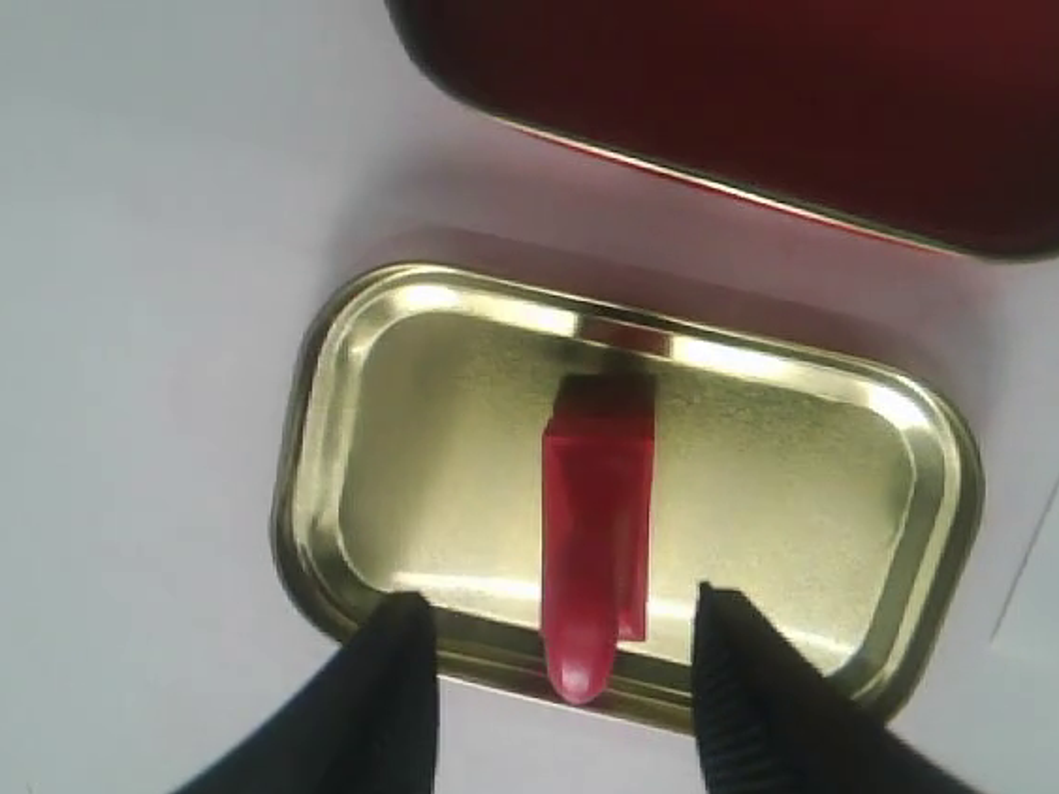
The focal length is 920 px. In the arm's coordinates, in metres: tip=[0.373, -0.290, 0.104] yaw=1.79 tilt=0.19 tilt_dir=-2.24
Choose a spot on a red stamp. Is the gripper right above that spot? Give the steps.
Red stamp: pixel (600, 497)
Where the gripper would land: (589, 537)
Offset right in the image ≈ 0.001 m
Offset up in the image ≈ 0.006 m
Image right, in the arm's axes = (cos(yaw), sin(yaw)) = (cos(1.79), sin(1.79)) = (-0.217, 0.976)
Image up, in the arm's axes = (-sin(yaw), cos(yaw)) = (-0.976, -0.217)
Move = offset right * image right + offset up * image up = 0.001 * (-0.217, 0.976) + 0.006 * (-0.976, -0.217) = (-0.006, 0.000) m
New position = tip + move = (0.373, -0.290) + (-0.006, 0.000) = (0.367, -0.290) m
Distance to move = sqrt((-0.006)^2 + 0.000^2) = 0.006 m
Lined up (within 0.02 m)? 0.006 < 0.02, so yes
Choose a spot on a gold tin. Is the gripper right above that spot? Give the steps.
Gold tin: pixel (305, 476)
Where the gripper would land: (589, 537)
Offset right in the image ≈ -0.061 m
Offset up in the image ≈ 0.001 m
Image right, in the arm's axes = (cos(yaw), sin(yaw)) = (cos(1.79), sin(1.79)) = (-0.217, 0.976)
Image up, in the arm's axes = (-sin(yaw), cos(yaw)) = (-0.976, -0.217)
Move = offset right * image right + offset up * image up = -0.061 * (-0.217, 0.976) + 0.001 * (-0.976, -0.217) = (0.012, -0.060) m
New position = tip + move = (0.373, -0.290) + (0.012, -0.060) = (0.385, -0.350) m
Distance to move = sqrt(0.012^2 + (-0.060)^2) = 0.061 m
Lined up (within 0.02 m)? 0.061 >= 0.02, so no
